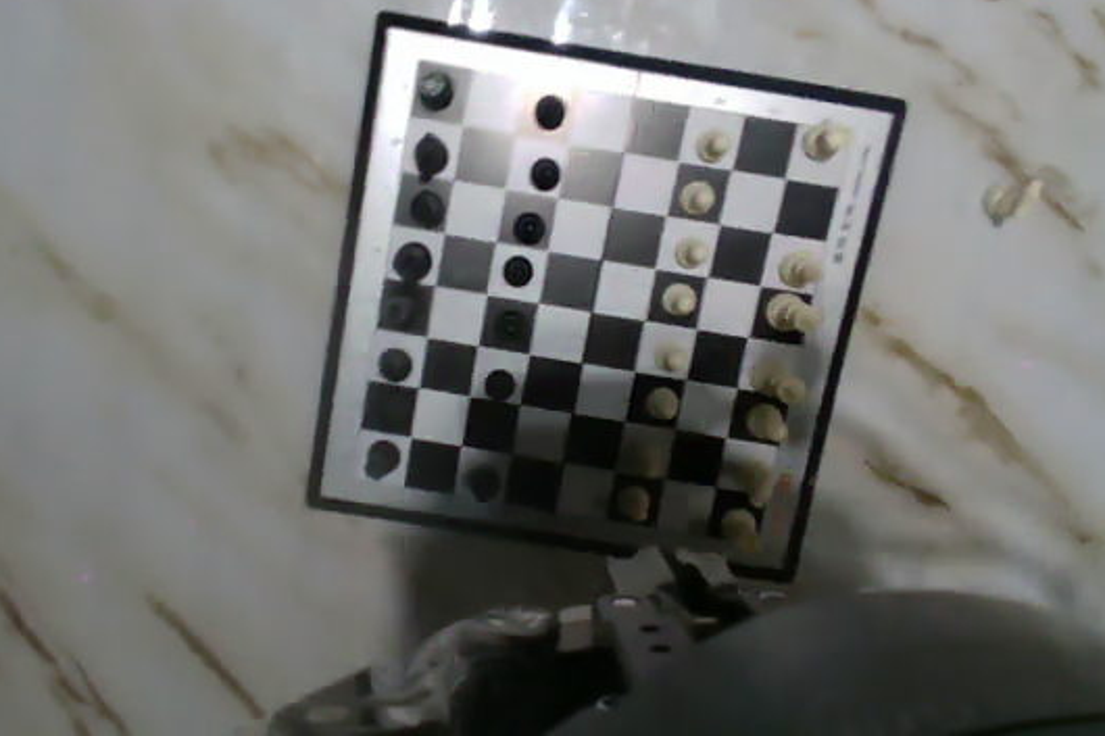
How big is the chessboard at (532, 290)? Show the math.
Actual span: about 22.0 cm
Endpoints: (342, 259), (844, 342)
Apparent span = sqrt((844 - 342)^2 + (342 - 259)^2) = 509 px
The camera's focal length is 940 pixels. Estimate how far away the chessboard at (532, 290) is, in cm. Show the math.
Depth = focal length * actual span / apparent span = 940 * 22.0 / 509 = 40.6 cm
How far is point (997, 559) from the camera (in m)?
0.436
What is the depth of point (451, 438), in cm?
40.9
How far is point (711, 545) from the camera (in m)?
0.419
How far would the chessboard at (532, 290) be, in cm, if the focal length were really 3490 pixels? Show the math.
Depth = focal length * actual span / apparent span = 3490 * 22.0 / 509 = 150.8 cm
